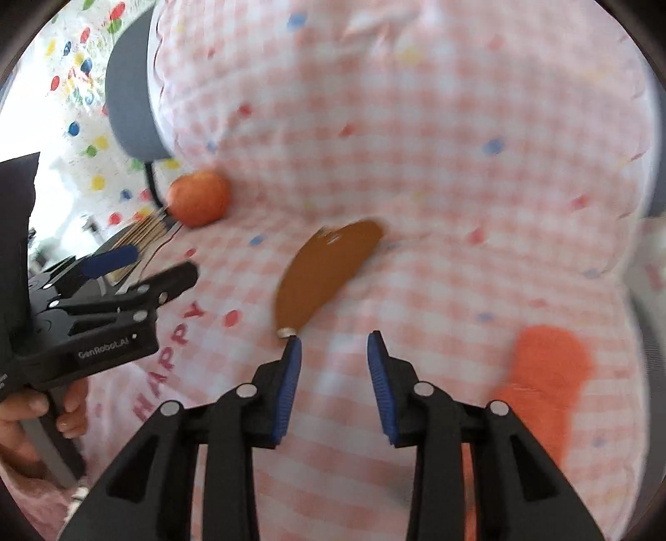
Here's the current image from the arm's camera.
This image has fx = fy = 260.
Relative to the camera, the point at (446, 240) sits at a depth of 223 millimetres.
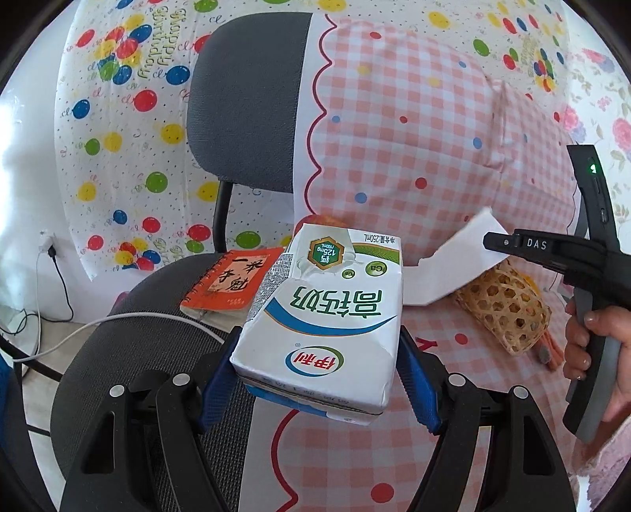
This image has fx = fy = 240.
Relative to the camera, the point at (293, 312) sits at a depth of 105 millimetres.
